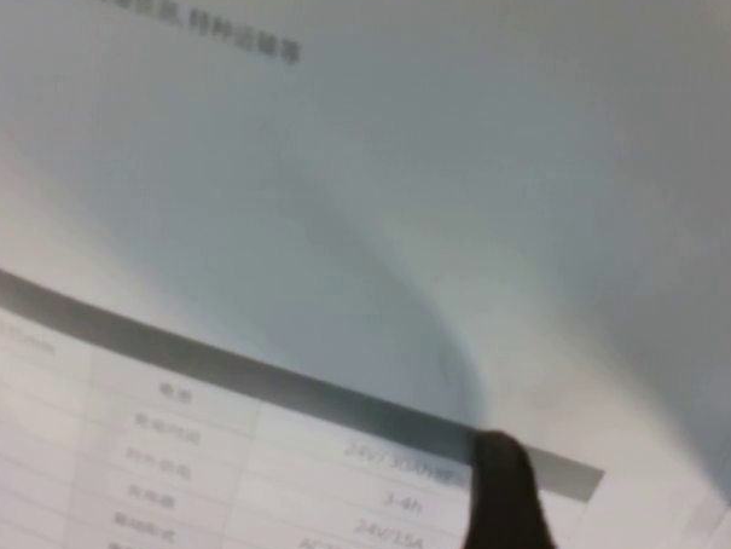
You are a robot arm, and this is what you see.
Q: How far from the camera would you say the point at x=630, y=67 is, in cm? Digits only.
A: 10.9
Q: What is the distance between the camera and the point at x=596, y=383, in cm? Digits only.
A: 12.7
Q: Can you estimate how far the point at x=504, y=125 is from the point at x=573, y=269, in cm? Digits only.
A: 2.6
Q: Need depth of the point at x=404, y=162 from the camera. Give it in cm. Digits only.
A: 11.9
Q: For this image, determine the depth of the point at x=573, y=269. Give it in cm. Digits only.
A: 12.0
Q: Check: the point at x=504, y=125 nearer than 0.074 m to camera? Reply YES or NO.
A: NO
